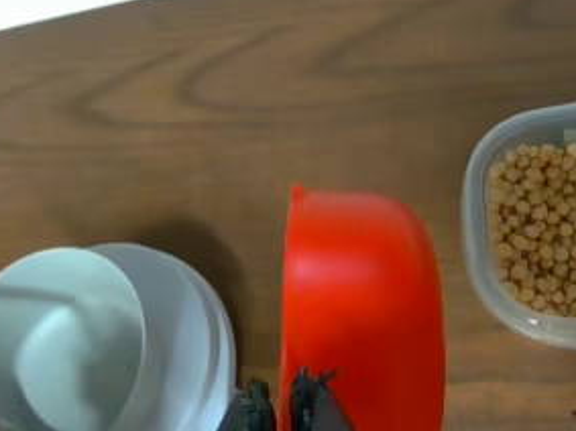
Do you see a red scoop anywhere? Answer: Yes
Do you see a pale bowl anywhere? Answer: Yes
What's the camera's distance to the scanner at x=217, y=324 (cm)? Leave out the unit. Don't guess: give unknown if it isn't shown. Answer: unknown
